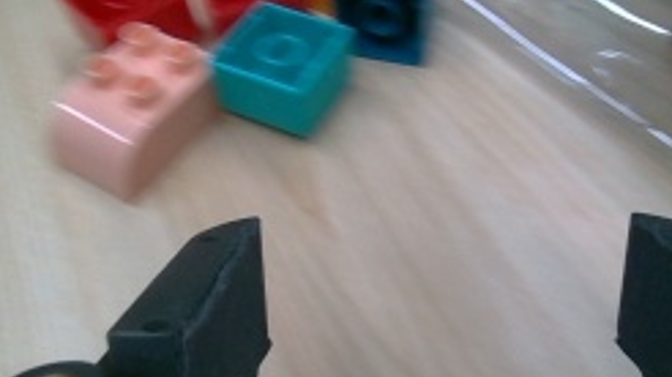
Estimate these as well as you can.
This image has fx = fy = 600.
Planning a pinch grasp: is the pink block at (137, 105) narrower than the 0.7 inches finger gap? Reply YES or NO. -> NO.
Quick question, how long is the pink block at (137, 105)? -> 2.0 inches.
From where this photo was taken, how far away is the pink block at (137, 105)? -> 6.5 inches.
